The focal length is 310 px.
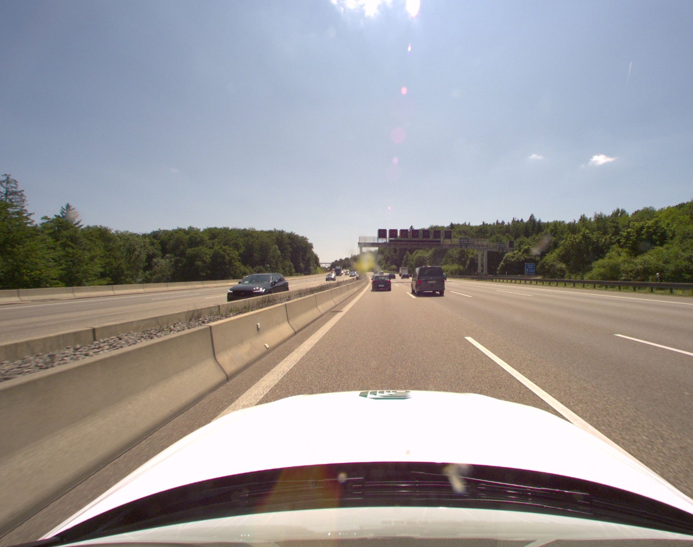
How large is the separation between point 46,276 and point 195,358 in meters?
63.9

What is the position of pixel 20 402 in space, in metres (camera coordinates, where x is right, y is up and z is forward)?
(-2.19, -0.87, 2.41)

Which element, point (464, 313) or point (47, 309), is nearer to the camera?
point (464, 313)

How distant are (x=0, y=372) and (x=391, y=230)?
51.9 m

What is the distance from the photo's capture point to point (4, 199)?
55.0 metres

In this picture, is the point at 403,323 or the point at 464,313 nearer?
the point at 403,323

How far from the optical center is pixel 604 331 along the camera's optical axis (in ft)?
23.2

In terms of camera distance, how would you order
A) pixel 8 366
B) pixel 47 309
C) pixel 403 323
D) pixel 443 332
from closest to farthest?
pixel 8 366, pixel 443 332, pixel 403 323, pixel 47 309

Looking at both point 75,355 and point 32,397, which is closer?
point 32,397

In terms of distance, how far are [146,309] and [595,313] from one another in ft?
62.8

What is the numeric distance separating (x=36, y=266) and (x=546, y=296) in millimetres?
66520

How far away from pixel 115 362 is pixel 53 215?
331 feet

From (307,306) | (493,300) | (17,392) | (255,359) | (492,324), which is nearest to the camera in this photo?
(17,392)

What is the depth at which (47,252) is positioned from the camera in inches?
2202

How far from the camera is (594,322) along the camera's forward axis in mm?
8368

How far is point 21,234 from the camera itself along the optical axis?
2065 inches

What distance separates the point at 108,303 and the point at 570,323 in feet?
81.1

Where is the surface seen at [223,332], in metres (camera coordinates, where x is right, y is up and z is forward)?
(-1.86, -0.90, 5.10)

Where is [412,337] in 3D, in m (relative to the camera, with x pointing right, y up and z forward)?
(1.60, -1.50, 7.25)

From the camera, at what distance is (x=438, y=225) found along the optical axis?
5271 centimetres

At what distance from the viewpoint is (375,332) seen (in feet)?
26.7

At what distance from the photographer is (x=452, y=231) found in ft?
171

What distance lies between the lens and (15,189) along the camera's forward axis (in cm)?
6108
